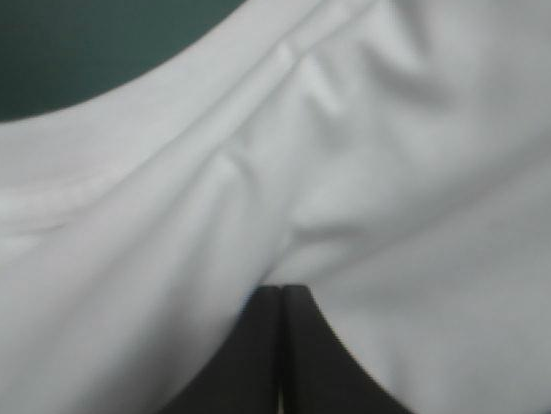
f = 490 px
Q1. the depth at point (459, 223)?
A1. Looks like 141 mm.

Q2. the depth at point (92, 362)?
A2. Looks like 124 mm.

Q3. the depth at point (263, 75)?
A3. Looks like 129 mm.

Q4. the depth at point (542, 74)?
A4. Looks like 140 mm.

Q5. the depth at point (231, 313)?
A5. Looks like 130 mm.

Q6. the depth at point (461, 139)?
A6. Looks like 136 mm.

